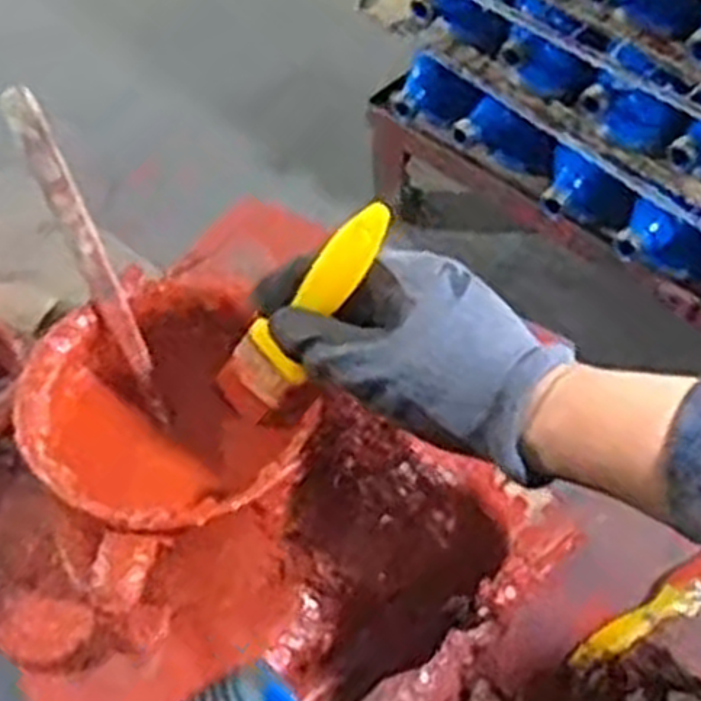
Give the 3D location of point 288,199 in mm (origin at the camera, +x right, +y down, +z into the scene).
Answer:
(-74, -180, 1345)

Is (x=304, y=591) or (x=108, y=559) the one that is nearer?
(x=108, y=559)

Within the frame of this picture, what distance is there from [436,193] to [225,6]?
1.849 ft

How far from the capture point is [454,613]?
2.155 feet

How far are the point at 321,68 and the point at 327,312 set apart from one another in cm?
109.4

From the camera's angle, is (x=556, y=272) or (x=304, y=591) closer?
(x=304, y=591)

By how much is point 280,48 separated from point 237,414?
3.630 ft

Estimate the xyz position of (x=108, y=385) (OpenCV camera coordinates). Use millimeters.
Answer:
(-120, 17, 577)

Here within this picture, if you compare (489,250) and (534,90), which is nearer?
(534,90)

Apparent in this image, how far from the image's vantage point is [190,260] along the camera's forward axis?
2.570 ft

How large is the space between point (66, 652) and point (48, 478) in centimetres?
10.1

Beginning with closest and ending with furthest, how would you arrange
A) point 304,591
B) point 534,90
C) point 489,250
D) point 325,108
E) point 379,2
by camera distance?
point 304,591, point 534,90, point 379,2, point 489,250, point 325,108

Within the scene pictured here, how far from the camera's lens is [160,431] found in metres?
0.577

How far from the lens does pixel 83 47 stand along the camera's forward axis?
5.070ft

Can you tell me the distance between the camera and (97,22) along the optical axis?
5.161ft

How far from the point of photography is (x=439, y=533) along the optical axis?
1.934 feet

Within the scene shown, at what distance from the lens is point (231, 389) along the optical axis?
57.9cm

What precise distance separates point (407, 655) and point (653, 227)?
50.4cm

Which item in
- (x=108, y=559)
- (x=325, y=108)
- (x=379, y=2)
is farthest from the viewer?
(x=325, y=108)

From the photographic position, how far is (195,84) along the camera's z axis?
1.548m

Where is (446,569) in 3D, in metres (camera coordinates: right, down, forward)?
(0.050, 0.114, 0.597)

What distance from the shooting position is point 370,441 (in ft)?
1.892

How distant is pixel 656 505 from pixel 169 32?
1322 millimetres
